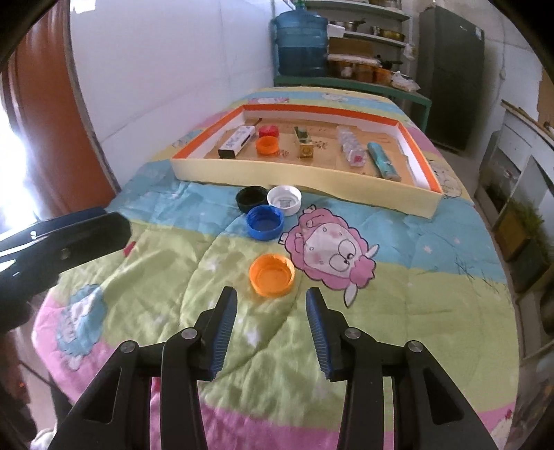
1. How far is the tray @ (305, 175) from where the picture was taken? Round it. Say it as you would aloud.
nineteen centimetres
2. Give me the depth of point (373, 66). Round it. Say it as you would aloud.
seventy-three centimetres
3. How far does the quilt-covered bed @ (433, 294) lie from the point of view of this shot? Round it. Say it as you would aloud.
thirteen centimetres
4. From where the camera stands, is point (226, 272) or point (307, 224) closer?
point (226, 272)
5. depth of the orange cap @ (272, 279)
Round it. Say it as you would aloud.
fifteen centimetres
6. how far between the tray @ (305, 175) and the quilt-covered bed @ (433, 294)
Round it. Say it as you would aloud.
fifteen centimetres
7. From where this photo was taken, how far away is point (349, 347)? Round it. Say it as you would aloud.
seven centimetres
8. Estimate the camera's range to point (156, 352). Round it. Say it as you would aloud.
seven centimetres
